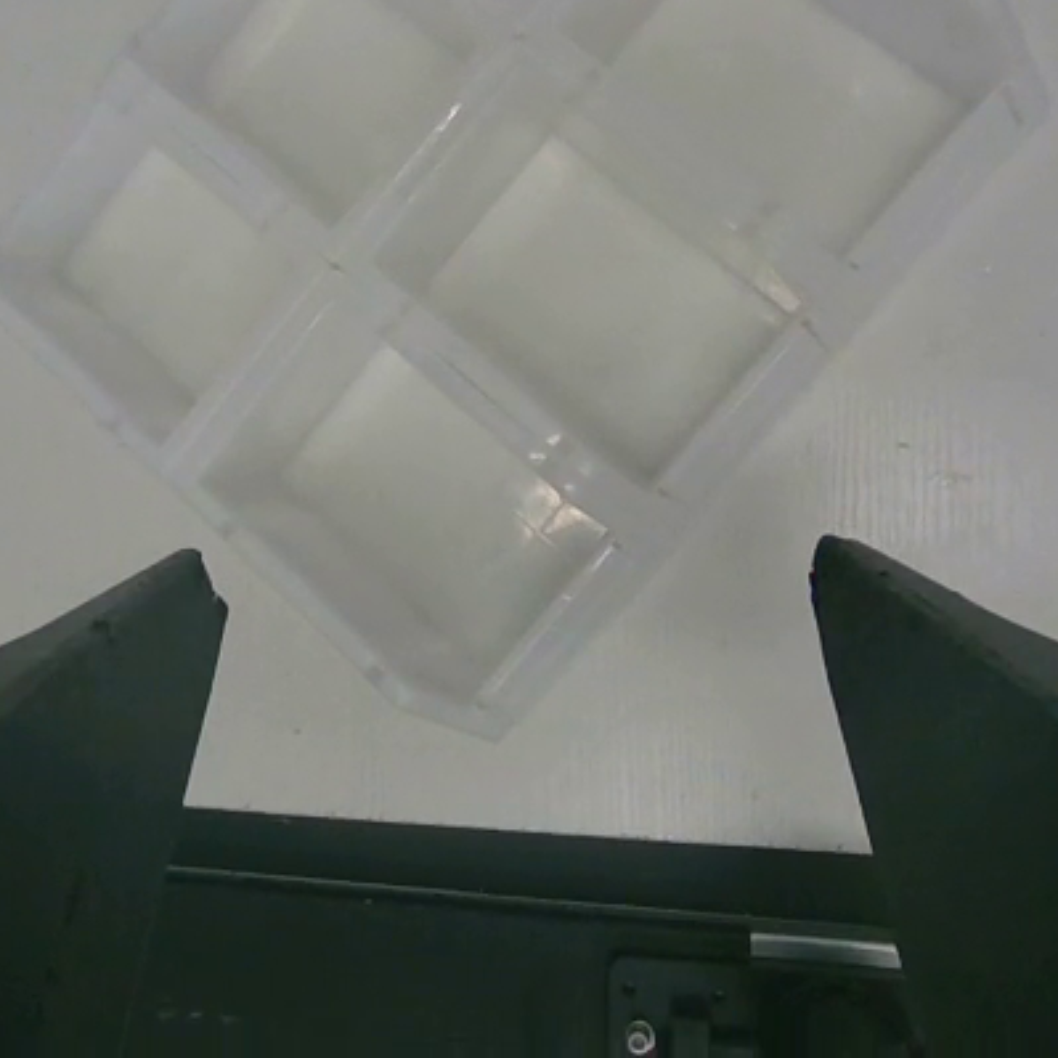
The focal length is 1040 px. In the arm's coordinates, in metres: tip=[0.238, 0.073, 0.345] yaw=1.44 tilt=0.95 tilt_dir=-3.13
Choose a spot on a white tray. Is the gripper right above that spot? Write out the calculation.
White tray: at (552, 117)
Spot straight below the gripper: (657, 512)
Offset right in the picture ≈ -0.045 m
Offset up in the picture ≈ 0.174 m
Picture right, in the arm's axes = (cos(yaw), sin(yaw)) = (cos(1.44), sin(1.44)) = (0.130, 0.991)
Picture up, in the arm's axes = (-sin(yaw), cos(yaw)) = (-0.991, 0.130)
Move = offset right · picture right + offset up · picture up = -0.045 · (0.130, 0.991) + 0.174 · (-0.991, 0.130) = (-0.178, -0.022) m
New position = tip + move = (0.238, 0.073) + (-0.178, -0.022) = (0.060, 0.051) m
Length of the move = √((-0.178)² + (-0.022)²) = 0.179 m
Lined up (within 0.02 m)? 0.179 ≥ 0.02, so no
